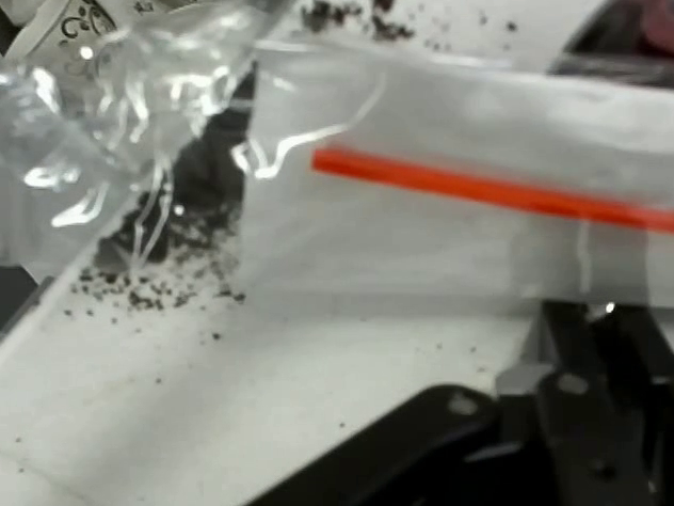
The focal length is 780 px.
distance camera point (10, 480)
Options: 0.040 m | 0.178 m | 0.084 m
0.178 m
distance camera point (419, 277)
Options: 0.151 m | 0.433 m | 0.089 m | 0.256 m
0.151 m
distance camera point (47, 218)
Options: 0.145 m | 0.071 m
0.145 m
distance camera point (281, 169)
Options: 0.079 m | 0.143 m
0.143 m
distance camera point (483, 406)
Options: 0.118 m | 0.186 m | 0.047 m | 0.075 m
0.118 m
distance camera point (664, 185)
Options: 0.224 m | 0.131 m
0.131 m
